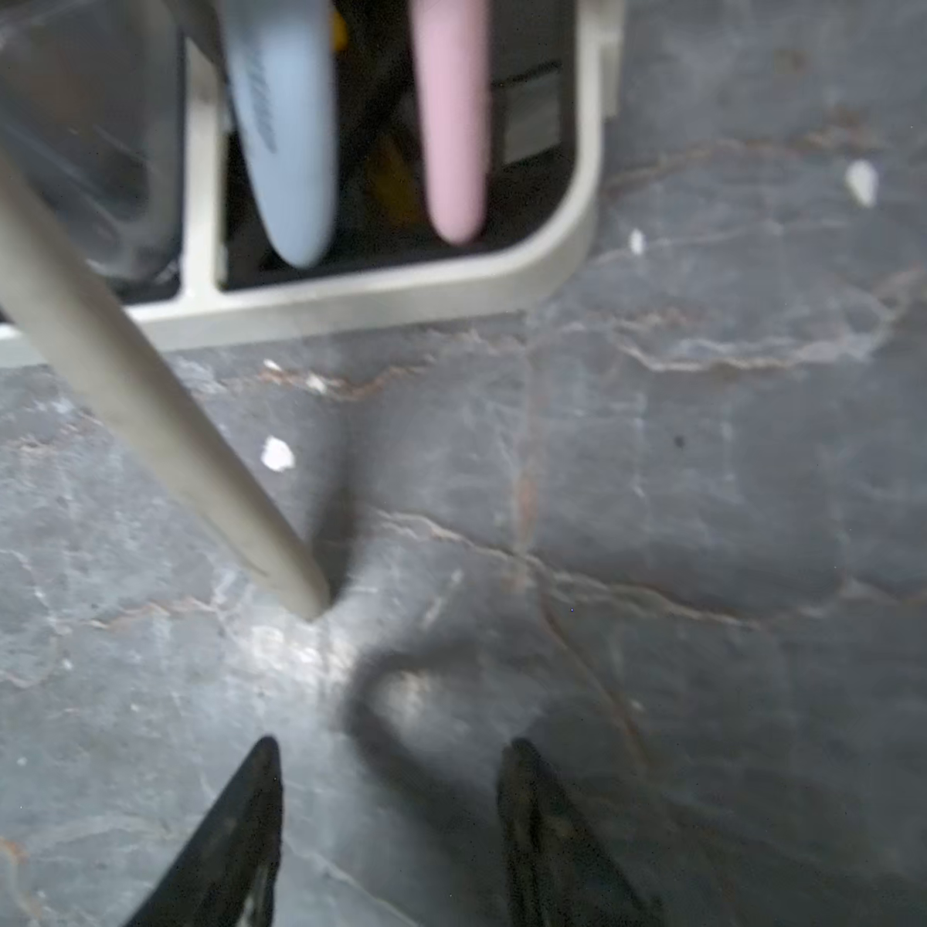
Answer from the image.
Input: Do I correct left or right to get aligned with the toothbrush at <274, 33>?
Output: Left.
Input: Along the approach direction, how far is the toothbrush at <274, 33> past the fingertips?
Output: 1.9cm.
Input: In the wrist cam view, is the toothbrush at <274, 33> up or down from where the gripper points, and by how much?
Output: Up: 10.4cm.
